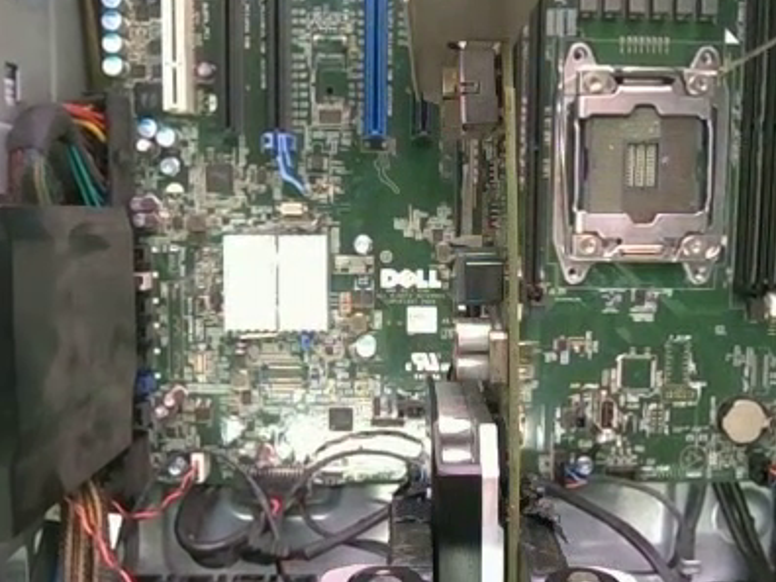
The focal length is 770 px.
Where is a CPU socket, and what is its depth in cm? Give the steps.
Position in the image: (641, 138)
Edges: (640, 69), (640, 263)
Size in the image = 263 - 69 = 194 px
Physical size ≈ 8.3 cm
Distance = focal length * physical size / size in the image = 770 * 8.3 / 194 = 32.9 cm
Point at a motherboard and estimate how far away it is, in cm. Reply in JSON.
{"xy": [320, 208], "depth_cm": 33.4}
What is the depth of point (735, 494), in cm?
36.4
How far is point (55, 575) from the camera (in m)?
0.290
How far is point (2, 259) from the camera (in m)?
0.216
